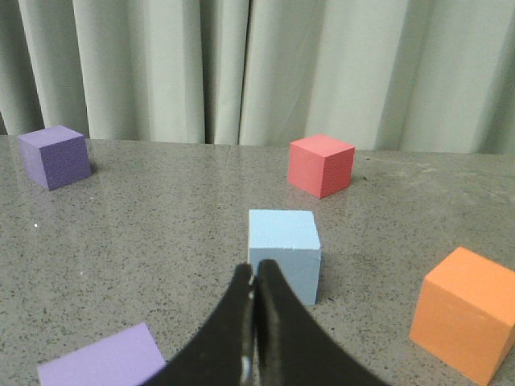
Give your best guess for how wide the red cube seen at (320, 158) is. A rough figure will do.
8 centimetres
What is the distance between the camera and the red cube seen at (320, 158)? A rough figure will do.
49 centimetres
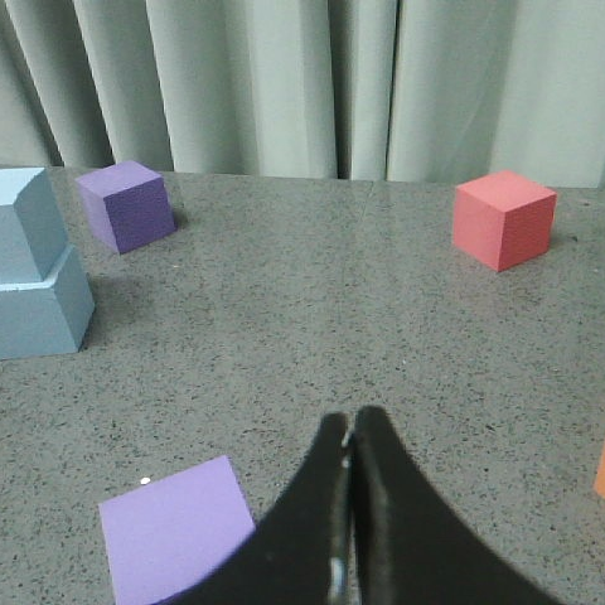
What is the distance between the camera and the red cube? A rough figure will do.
51 centimetres
